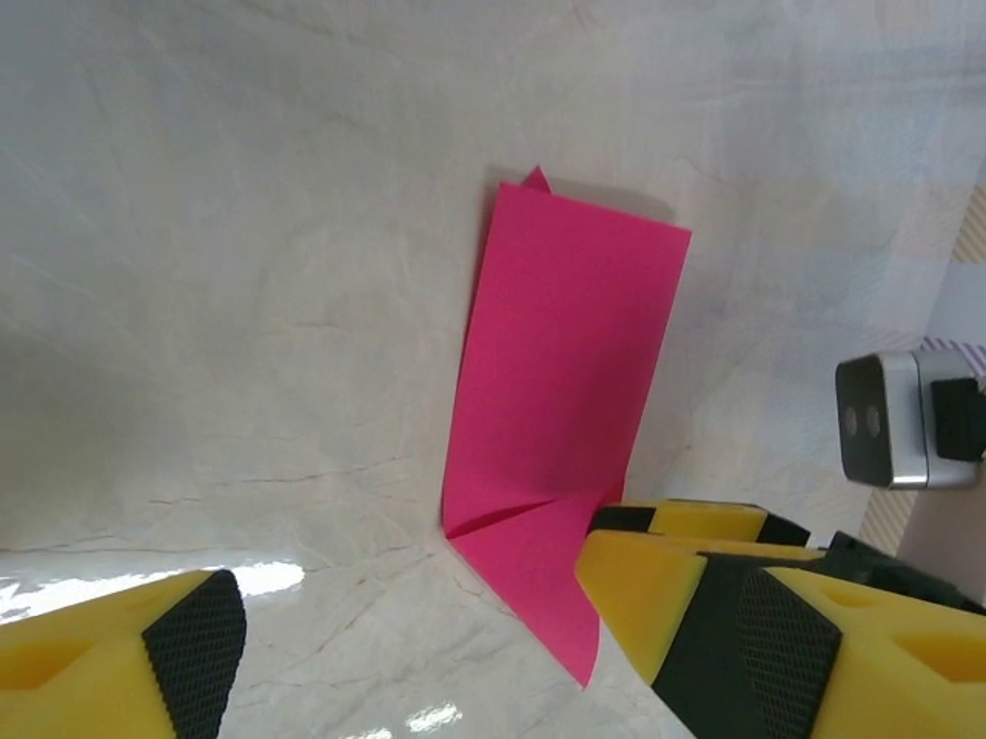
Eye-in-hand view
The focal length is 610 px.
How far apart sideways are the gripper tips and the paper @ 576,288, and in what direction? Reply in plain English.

Best guess: 28 mm right.

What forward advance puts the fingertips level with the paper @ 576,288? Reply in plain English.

109 mm along the approach axis.

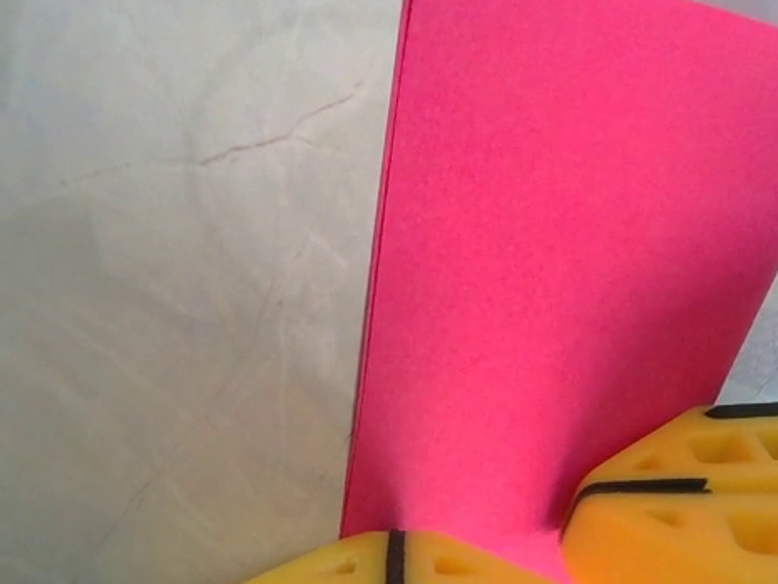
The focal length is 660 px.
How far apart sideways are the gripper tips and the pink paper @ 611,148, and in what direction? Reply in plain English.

Best guess: 30 mm right.

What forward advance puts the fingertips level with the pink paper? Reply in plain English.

24 mm along the approach axis.

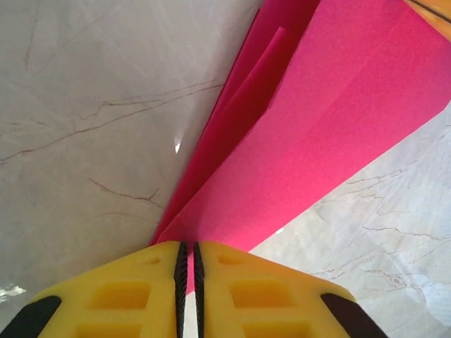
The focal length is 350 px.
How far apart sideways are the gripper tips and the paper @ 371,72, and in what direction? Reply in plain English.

Best guess: 53 mm right.

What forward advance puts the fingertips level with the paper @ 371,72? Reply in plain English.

29 mm along the approach axis.

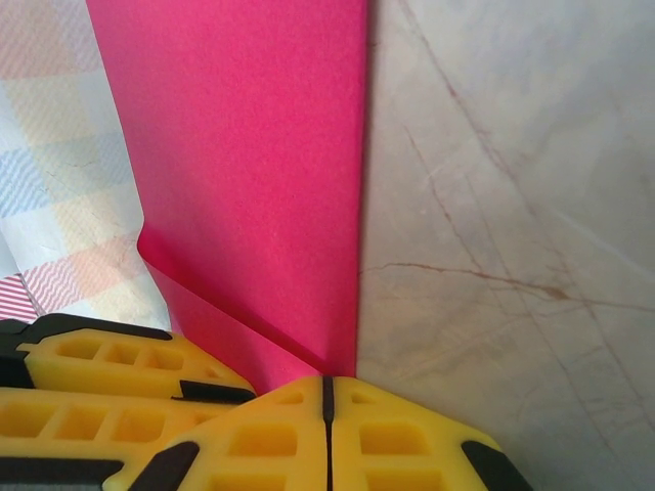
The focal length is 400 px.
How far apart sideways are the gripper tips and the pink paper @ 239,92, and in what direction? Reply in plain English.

Best guess: 17 mm left.

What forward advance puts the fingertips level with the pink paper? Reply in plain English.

12 mm along the approach axis.

